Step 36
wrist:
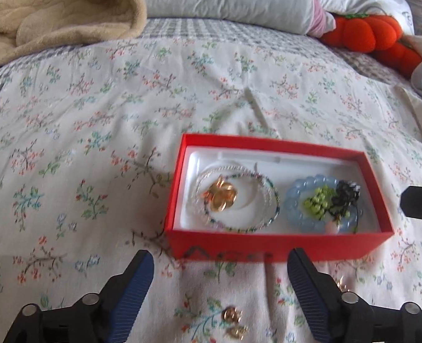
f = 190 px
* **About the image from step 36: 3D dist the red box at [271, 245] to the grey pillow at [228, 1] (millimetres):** 674
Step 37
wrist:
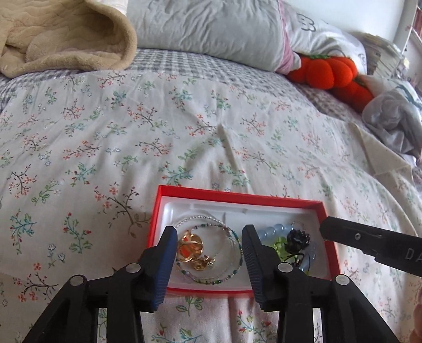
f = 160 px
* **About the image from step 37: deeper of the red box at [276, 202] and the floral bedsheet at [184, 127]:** floral bedsheet
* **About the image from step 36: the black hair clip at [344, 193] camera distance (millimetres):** 166
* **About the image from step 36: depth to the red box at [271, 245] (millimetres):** 149
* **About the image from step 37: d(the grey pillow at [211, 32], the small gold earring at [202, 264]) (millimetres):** 649
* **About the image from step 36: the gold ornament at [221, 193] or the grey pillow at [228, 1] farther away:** grey pillow
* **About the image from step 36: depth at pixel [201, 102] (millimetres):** 347
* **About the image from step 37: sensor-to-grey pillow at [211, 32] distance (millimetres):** 502
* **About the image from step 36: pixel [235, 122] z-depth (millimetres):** 296
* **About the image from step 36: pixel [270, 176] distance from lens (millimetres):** 196
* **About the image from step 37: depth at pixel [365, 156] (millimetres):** 417
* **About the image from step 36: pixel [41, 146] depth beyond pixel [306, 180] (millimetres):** 56
